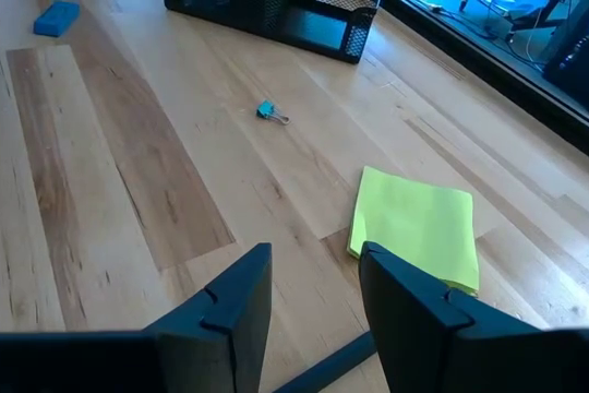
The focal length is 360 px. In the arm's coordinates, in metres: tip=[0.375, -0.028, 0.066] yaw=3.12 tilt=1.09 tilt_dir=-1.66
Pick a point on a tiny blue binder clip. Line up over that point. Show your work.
Tiny blue binder clip: pixel (266, 112)
Going straight down, the gripper lands at: (287, 346)
Offset right in the picture ~ -0.019 m
Offset up in the picture ~ 0.168 m
Picture right, in the arm's axes = (cos(yaw), sin(yaw)) = (cos(3.12), sin(3.12)) = (-1.000, 0.022)
Picture up, in the arm's axes = (-sin(yaw), cos(yaw)) = (-0.022, -1.000)
Move = offset right * picture right + offset up * picture up = -0.019 * (-1.000, 0.022) + 0.168 * (-0.022, -1.000) = (0.015, -0.168) m
Goal = tip + move = (0.375, -0.028) + (0.015, -0.168) = (0.390, -0.196) m
Distance to move = sqrt(0.015**2 + (-0.168)**2) = 0.169 m
Lined up to begin with (within 0.02 m)? 0.169 >= 0.02, so no
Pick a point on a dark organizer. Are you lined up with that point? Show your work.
Dark organizer: pixel (322, 26)
Going straight down, the gripper lands at: (287, 346)
Offset right in the picture ~ 0.033 m
Offset up in the picture ~ 0.328 m
Picture right, in the arm's axes = (cos(yaw), sin(yaw)) = (cos(3.12), sin(3.12)) = (-1.000, 0.022)
Picture up, in the arm's axes = (-sin(yaw), cos(yaw)) = (-0.022, -1.000)
Move = offset right * picture right + offset up * picture up = 0.033 * (-1.000, 0.022) + 0.328 * (-0.022, -1.000) = (-0.040, -0.327) m
Goal = tip + move = (0.375, -0.028) + (-0.040, -0.327) = (0.335, -0.355) m
Distance to move = sqrt((-0.040)**2 + (-0.327)**2) = 0.329 m
Lined up (within 0.02 m)? 0.329 >= 0.02, so no
